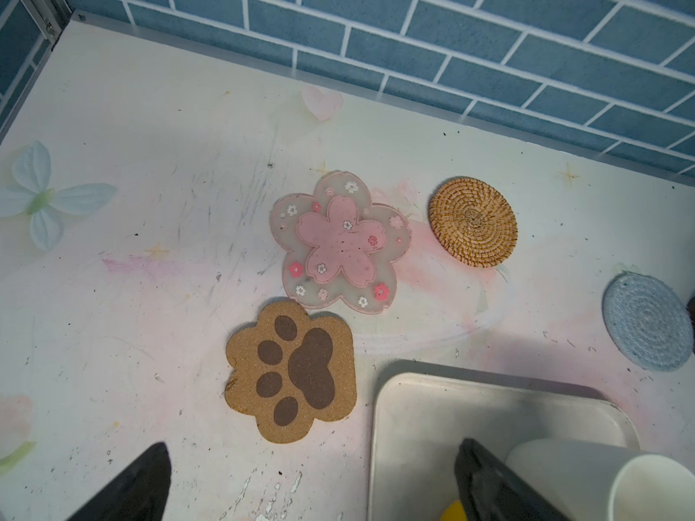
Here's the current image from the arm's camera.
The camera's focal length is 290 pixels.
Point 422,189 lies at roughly 37.3 centimetres from the camera.
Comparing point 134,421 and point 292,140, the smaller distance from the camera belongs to point 134,421.
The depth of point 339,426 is 26.2 centimetres.
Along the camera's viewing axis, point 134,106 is 31.2 centimetres out.
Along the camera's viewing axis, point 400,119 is 39.8 centimetres out.
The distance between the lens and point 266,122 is 34.6 centimetres.
